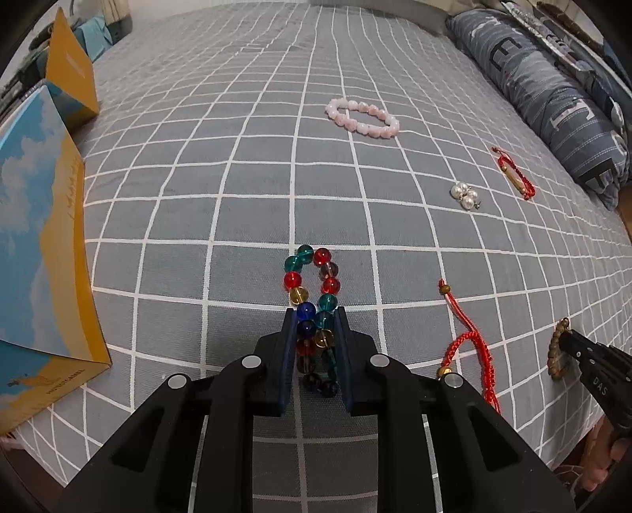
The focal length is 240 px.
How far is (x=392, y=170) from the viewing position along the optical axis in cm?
18.5

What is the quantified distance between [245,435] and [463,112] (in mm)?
470

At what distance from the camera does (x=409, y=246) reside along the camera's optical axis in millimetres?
153

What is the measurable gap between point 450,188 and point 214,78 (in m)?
0.341

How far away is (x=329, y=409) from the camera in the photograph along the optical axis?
0.107 meters

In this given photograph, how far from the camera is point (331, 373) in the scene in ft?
0.369

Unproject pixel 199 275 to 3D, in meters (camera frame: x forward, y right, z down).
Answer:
(0.131, -0.068, 0.009)

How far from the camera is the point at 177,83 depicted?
10.02 inches

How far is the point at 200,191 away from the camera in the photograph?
15.5 cm

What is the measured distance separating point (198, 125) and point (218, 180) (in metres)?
0.093

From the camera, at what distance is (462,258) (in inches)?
6.09

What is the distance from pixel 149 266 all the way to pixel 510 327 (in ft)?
0.851

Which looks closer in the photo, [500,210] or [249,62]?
[500,210]

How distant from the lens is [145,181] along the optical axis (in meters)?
0.156

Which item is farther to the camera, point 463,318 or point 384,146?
point 384,146

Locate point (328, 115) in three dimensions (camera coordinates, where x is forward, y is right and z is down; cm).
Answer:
(21.4, 1.4, -14.5)

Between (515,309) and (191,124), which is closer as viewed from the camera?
(515,309)

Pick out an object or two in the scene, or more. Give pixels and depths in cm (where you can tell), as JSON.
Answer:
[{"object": "coloured glass bracelet", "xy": [314, 300]}, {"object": "pink bead bracelet", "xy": [362, 117]}, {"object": "bed", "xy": [245, 190], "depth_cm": 16.0}, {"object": "folded quilt", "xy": [553, 91]}, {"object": "pearl earrings", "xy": [465, 194], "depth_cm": 18.1}]
